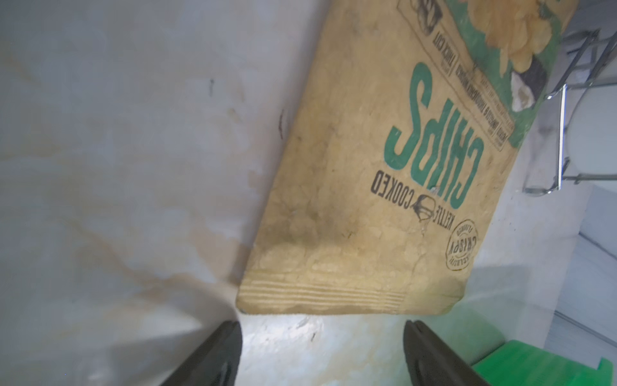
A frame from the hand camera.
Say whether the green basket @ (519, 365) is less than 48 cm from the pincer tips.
Yep

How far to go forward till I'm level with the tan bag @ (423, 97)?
About 2.6 in

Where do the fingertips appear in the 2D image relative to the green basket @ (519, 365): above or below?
Above

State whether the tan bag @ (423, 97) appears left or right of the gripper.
Right

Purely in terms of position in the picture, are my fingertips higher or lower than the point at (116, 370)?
Higher

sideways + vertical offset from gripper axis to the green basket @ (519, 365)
Right by 9.9 in, down by 7.8 in

